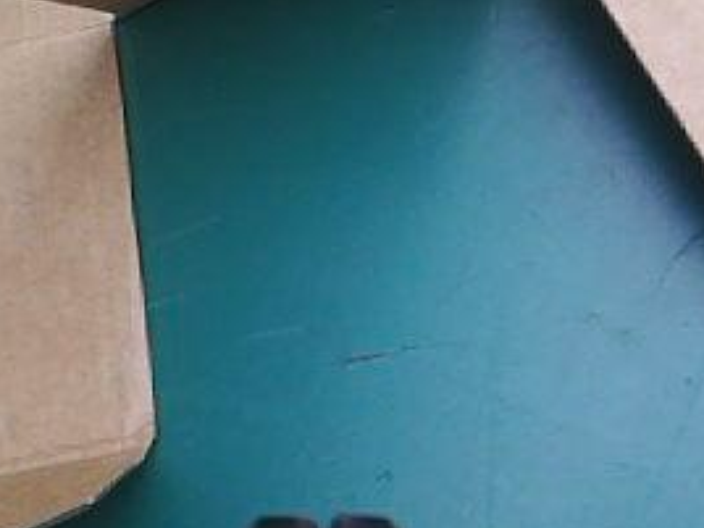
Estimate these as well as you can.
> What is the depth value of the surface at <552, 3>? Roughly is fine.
~0.26 m.
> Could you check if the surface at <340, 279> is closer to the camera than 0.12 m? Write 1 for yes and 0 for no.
0
